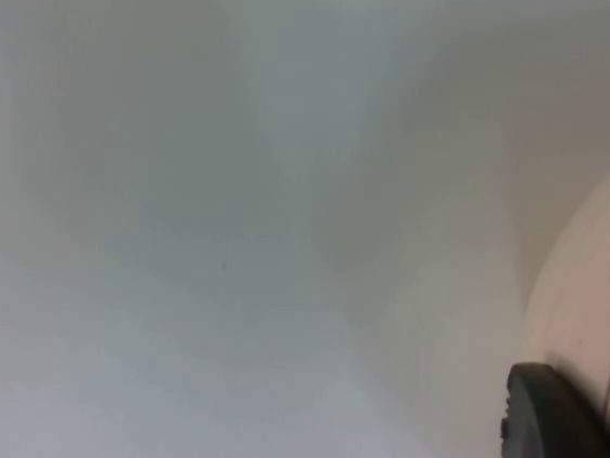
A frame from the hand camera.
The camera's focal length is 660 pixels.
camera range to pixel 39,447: 178 millimeters
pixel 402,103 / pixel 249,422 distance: 95 millimeters
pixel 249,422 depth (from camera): 180 millimeters
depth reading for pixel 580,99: 174 millimeters
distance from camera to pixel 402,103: 172 millimeters
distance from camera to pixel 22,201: 171 millimeters
